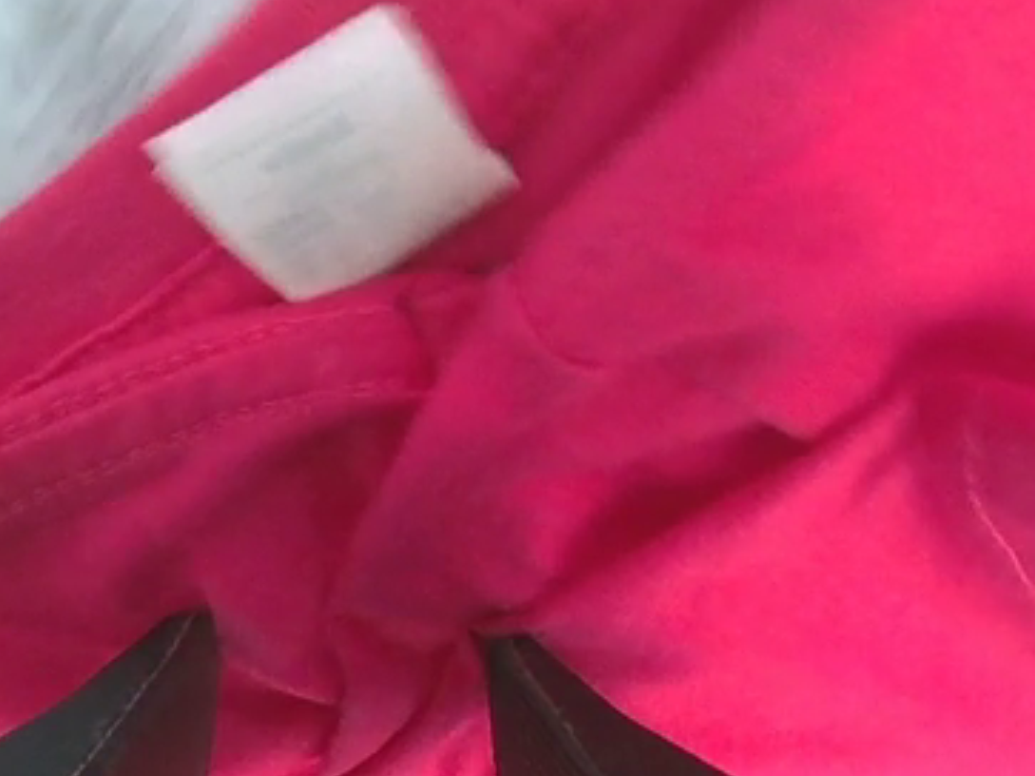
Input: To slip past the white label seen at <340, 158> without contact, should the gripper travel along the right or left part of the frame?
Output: Right
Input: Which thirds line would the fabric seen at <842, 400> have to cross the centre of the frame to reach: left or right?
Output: Left
